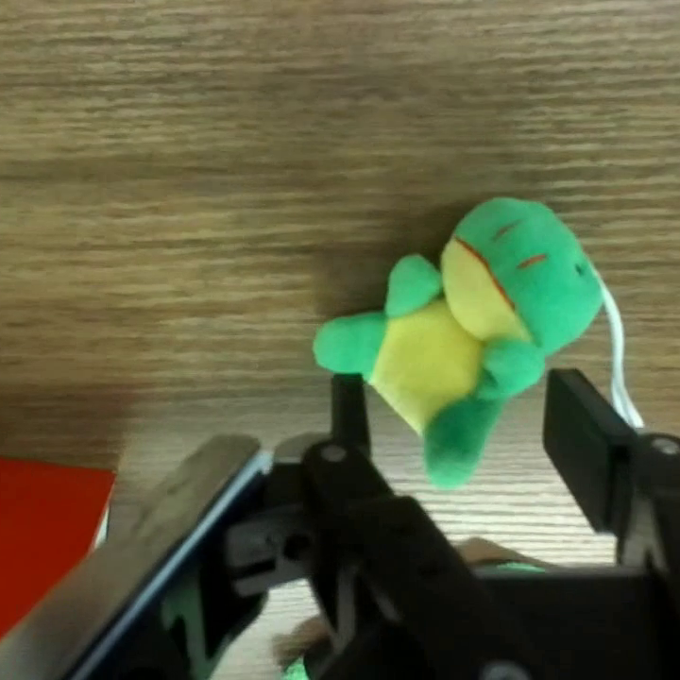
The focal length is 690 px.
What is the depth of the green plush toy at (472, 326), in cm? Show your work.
Actual span ≈ 5.7 cm
Edges: (391, 406), (571, 232)
Span in pixels = √((571 − 391)² + (406 − 232)²) = 250 px
Distance = focal length × actual span / span in pixels = 690 × 5.7 / 250 = 15.7 cm
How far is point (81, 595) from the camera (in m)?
0.09
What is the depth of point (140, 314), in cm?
18.8
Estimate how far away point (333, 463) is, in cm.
12.1
